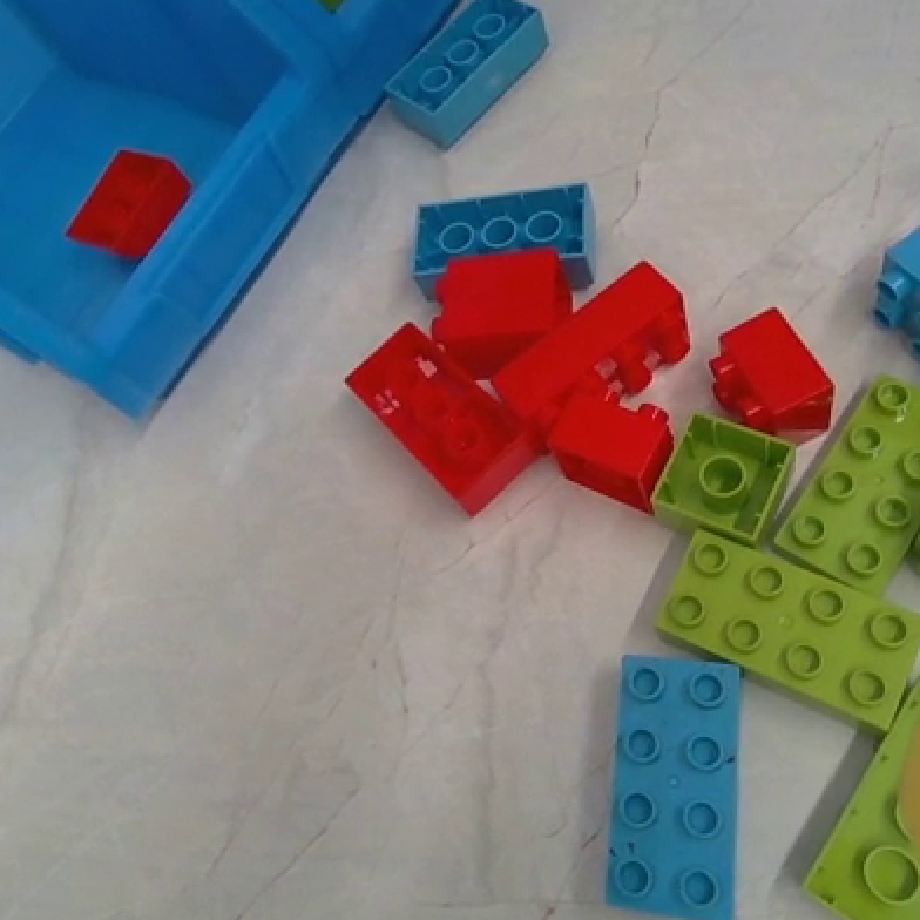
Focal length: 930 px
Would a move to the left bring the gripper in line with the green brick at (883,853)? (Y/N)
N
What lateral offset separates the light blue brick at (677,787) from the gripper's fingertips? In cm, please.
6.2 to the right
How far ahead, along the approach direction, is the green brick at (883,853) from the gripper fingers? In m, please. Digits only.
0.085
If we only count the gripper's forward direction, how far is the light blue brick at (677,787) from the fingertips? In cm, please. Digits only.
10.3
